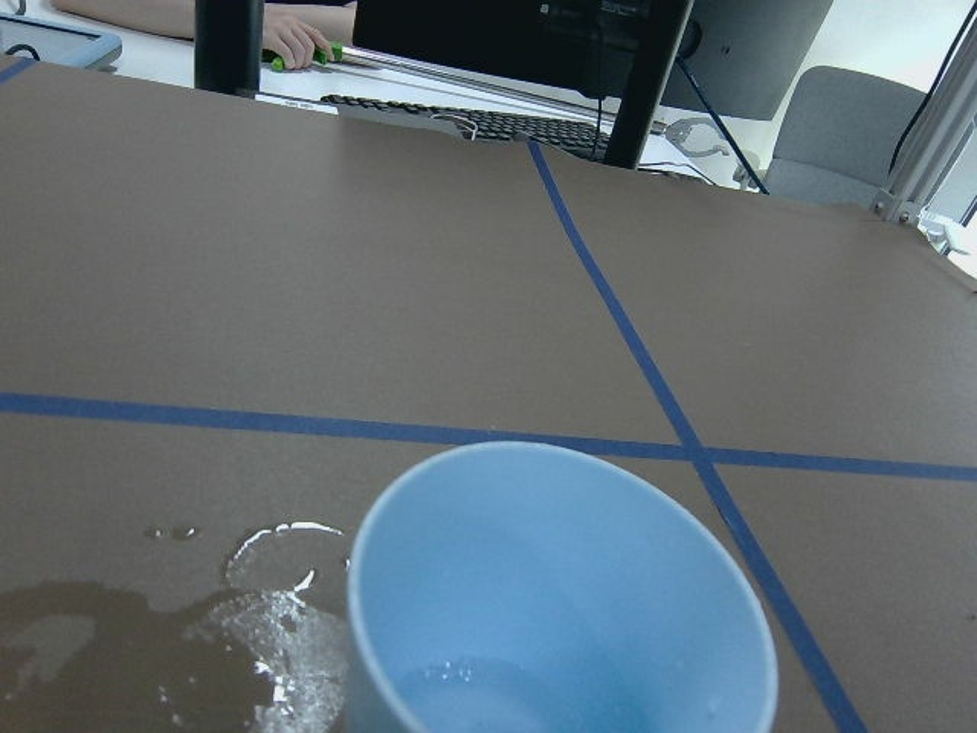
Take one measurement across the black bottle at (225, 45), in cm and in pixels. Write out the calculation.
Physical size ~ 6.9 cm
Edges: (194, 45), (260, 47)
Size in pixels = sqrt((260 - 194)**2 + (47 - 45)**2) = 66 px
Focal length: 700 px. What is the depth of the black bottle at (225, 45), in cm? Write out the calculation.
Depth = focal length * physical size / size in pixels = 700 * 6.9 / 66 = 73.2 cm
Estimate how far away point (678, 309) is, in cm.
43.4
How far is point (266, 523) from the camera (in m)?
0.229
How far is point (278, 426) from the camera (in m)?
0.268
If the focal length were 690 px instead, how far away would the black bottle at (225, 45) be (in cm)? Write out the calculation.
Depth = focal length * physical size / size in pixels = 690 * 6.9 / 66 = 72.1 cm
